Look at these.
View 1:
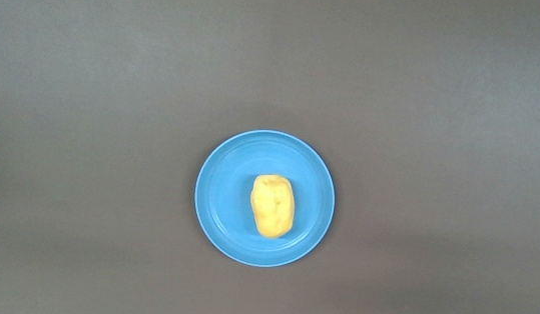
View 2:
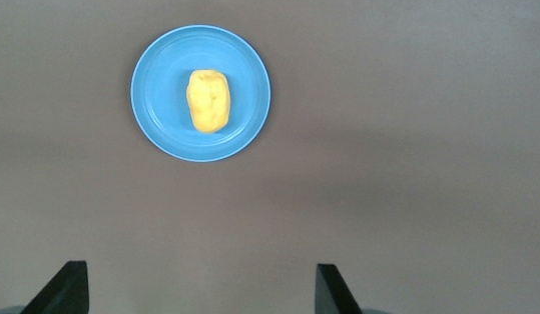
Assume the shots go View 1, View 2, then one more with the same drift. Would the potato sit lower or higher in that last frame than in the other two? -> higher
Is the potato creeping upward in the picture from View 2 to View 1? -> no
